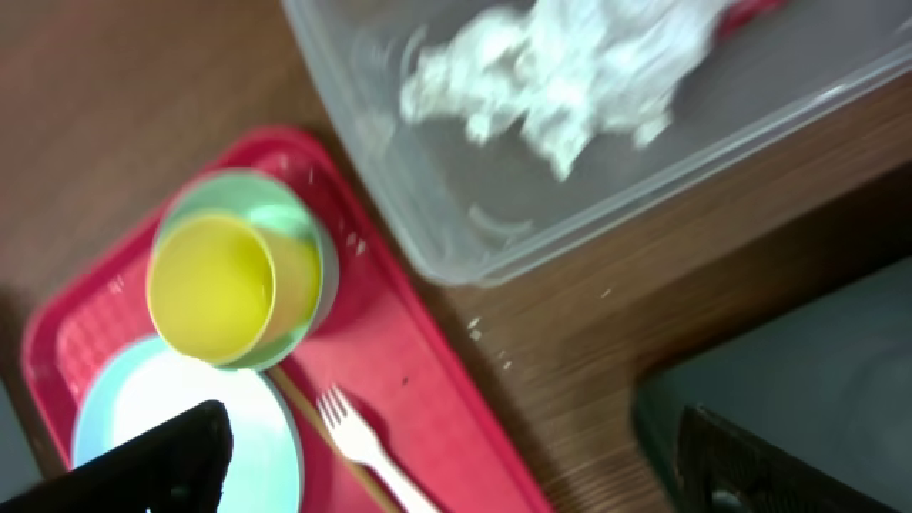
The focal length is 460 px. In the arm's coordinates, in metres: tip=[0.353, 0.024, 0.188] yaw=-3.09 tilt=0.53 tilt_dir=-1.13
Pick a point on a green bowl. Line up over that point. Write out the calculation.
Green bowl: pixel (291, 218)
Spot straight below the gripper: (521, 330)
Error right in the image ≈ -0.130 m
Error up in the image ≈ 0.066 m
Image right, in the arm's axes = (cos(yaw), sin(yaw)) = (cos(-3.09), sin(-3.09)) = (-0.999, -0.052)
Image up, in the arm's axes = (-sin(yaw), cos(yaw)) = (0.052, -0.999)
Move = error right × image right + error up × image up = -0.130 × (-0.999, -0.052) + 0.066 × (0.052, -0.999) = (0.133, -0.059) m
Target = tip + move = (0.353, 0.024) + (0.133, -0.059) = (0.486, -0.035) m
Length of the move = √(0.133² + (-0.059)²) = 0.145 m
Lined up to begin with (within 0.02 m)? 0.145 ≥ 0.02, so no
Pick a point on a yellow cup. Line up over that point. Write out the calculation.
Yellow cup: pixel (215, 287)
Spot straight below the gripper: (521, 330)
Error right in the image ≈ -0.162 m
Error up in the image ≈ 0.025 m
Image right, in the arm's axes = (cos(yaw), sin(yaw)) = (cos(-3.09), sin(-3.09)) = (-0.999, -0.052)
Image up, in the arm's axes = (-sin(yaw), cos(yaw)) = (0.052, -0.999)
Move = error right × image right + error up × image up = -0.162 × (-0.999, -0.052) + 0.025 × (0.052, -0.999) = (0.163, -0.017) m
Target = tip + move = (0.353, 0.024) + (0.163, -0.017) = (0.516, 0.007) m
Length of the move = √(0.163² + (-0.017)²) = 0.164 m
Lined up to begin with (within 0.02 m)? 0.164 ≥ 0.02, so no
